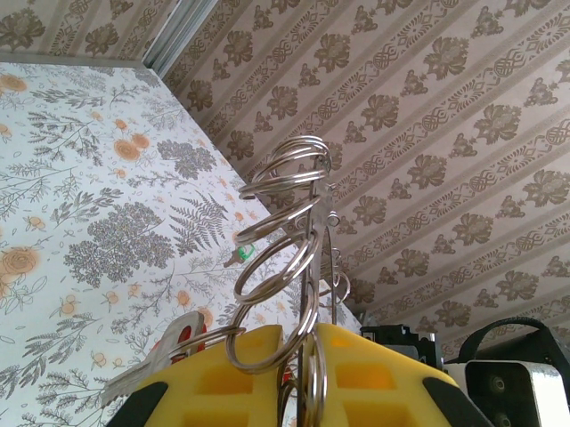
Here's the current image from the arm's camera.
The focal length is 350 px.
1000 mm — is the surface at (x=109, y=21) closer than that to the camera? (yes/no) yes
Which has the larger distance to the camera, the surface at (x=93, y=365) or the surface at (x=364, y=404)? Farther: the surface at (x=93, y=365)
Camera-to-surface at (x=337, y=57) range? Its depth is about 637 mm.
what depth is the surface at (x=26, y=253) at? Maybe 357 mm.
